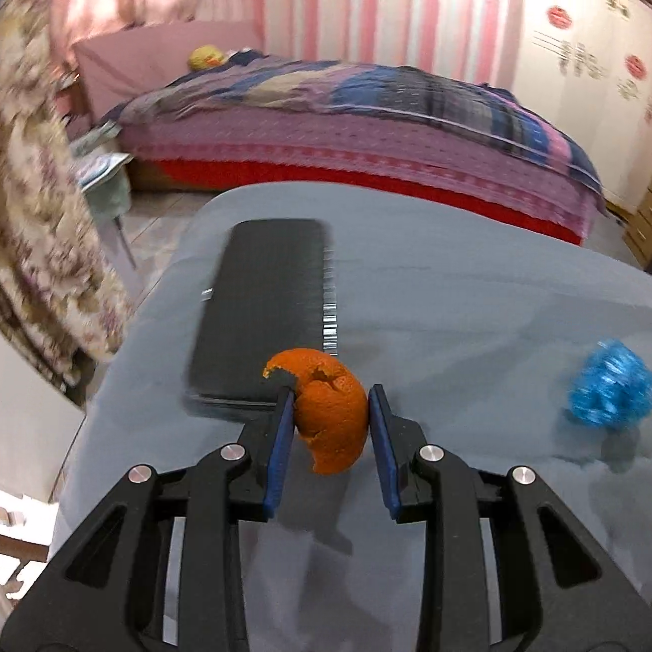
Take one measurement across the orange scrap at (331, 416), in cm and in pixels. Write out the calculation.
Actual size ≈ 5.1 cm
Opposite edges: (296, 348), (355, 461)
Size in the image = √((355 − 296)² + (461 − 348)²) = 127 px
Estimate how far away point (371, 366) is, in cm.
17.9
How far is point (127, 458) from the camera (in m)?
0.136
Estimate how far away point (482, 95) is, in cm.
102.0
